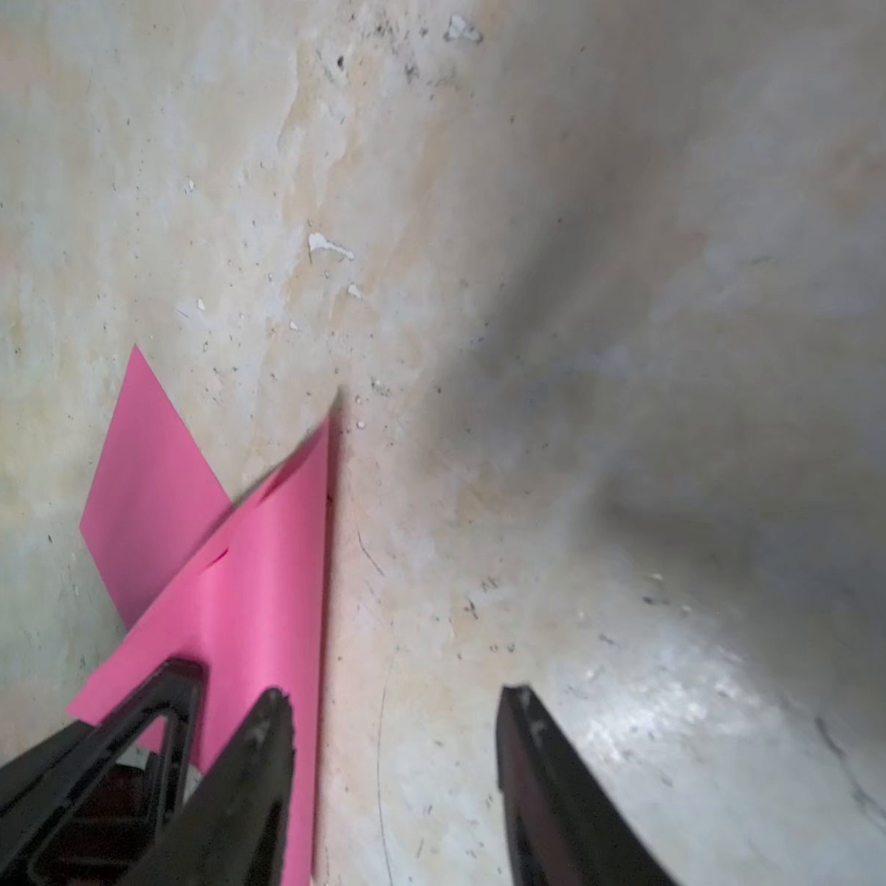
### Need the left-right offset of the pink paper seen at (159,500) wrt the fingertips. Use inches. Answer in JSON. Count right as positive.
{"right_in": -4.4}

### What's the approach-axis offset to the pink paper seen at (159,500) from the fingertips, in inches? Answer in JSON.
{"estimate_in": 5.6}

